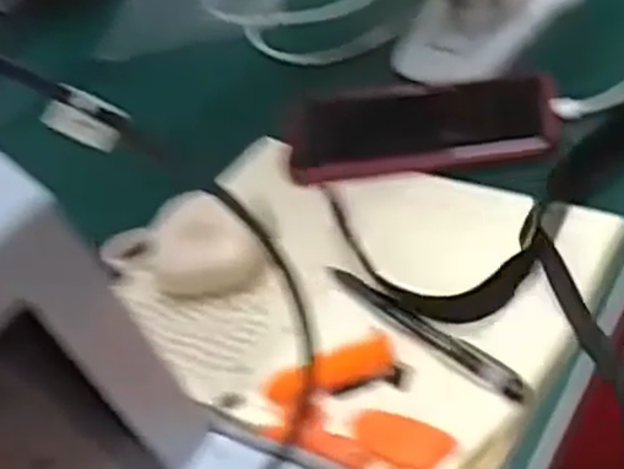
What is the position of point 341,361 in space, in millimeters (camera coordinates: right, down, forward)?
(17, 61, 435)

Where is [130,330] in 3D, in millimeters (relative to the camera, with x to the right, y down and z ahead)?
(-67, 38, 387)

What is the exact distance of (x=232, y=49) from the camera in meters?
0.682

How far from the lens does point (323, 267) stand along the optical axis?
1.627 ft

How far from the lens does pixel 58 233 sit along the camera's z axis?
35.1cm

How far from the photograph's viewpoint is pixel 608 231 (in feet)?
1.481

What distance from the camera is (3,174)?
33.8 cm

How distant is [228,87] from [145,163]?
8.8 centimetres

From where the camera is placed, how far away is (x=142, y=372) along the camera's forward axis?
1.301ft

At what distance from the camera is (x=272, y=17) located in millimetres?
689

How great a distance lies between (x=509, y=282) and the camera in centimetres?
43.7

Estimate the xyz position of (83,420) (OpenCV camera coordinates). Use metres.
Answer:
(-0.084, 0.073, 0.387)

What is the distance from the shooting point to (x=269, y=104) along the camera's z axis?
65.7cm
